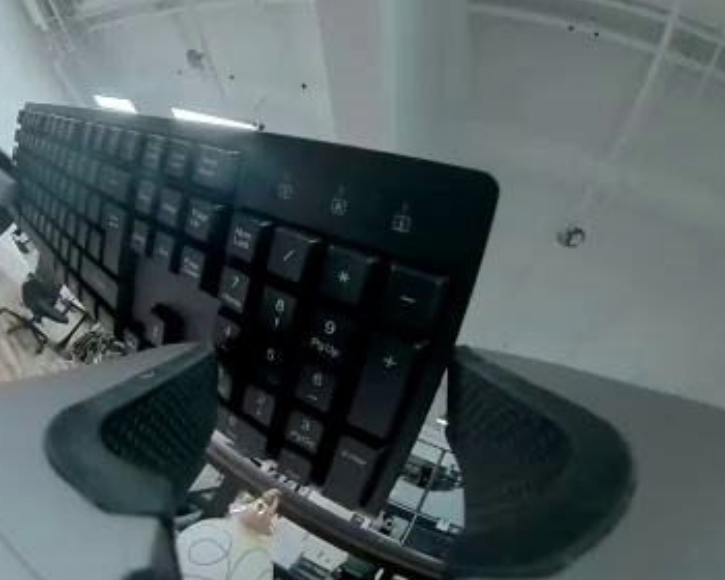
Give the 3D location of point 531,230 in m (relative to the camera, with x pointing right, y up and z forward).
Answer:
(1.581, 0.477, 2.749)

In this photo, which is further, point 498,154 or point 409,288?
point 498,154

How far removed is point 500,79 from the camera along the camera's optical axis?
5.459ft

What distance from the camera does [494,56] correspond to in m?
1.565

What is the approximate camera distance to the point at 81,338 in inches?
132.27

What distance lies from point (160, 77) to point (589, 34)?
4.843m

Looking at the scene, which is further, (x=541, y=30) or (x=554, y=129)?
(x=554, y=129)

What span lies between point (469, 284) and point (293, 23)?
2874 millimetres

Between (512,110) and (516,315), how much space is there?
282.8cm

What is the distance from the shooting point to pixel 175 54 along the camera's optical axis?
2.664m

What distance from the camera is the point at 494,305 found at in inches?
157.34

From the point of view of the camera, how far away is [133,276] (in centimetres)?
11.0

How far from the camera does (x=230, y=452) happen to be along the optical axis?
0.983 metres

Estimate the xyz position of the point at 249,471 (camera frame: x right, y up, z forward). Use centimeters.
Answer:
(-33.5, -59.0, 94.7)

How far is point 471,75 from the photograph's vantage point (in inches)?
68.57

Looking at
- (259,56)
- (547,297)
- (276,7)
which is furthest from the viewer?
(547,297)

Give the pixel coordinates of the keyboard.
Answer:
(274, 270)

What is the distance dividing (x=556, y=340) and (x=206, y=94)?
577.0cm
